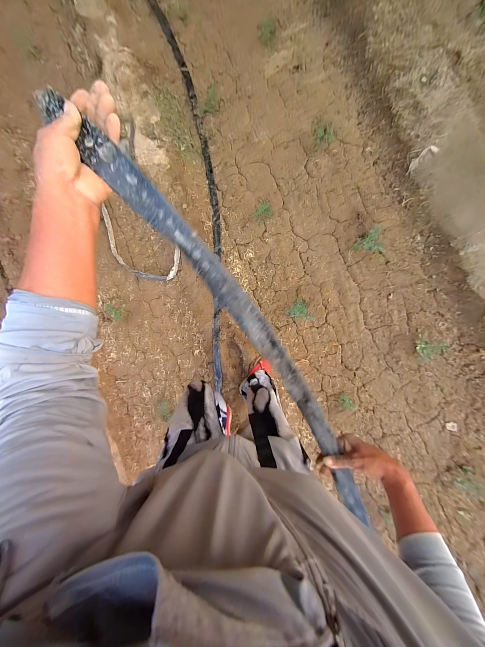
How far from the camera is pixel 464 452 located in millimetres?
1324

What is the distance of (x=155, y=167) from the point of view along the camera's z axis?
138.1 centimetres

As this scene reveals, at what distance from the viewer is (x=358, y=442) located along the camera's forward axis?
1.539 ft

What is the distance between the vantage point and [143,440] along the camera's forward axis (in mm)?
1560

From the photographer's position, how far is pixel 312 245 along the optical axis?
138.0cm

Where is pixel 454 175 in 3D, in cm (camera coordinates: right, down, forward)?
(105.3, -73.4, 113.4)

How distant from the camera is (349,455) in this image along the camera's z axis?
0.465 meters

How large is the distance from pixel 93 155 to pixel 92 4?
212.6 cm

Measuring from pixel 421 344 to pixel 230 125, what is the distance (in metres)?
1.709

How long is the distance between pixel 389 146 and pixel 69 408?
176.6 centimetres

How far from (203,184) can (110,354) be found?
4.189 ft

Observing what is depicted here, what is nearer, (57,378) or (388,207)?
(57,378)

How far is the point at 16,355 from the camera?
0.236 meters

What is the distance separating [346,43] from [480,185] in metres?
1.056

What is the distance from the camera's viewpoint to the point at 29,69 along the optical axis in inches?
60.14

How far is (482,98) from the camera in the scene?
3.888 feet

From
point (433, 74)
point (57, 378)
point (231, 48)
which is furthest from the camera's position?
point (231, 48)

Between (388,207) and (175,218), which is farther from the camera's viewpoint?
(388,207)

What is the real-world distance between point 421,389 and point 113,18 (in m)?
2.827

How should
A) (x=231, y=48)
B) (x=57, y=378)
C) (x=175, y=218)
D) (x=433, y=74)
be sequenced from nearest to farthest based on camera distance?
1. (x=57, y=378)
2. (x=175, y=218)
3. (x=433, y=74)
4. (x=231, y=48)

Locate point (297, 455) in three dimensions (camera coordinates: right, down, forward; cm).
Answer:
(13.2, 31.7, 54.8)

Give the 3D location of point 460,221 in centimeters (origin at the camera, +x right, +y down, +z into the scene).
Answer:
(111.3, -51.9, 116.7)

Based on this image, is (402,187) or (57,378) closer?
(57,378)
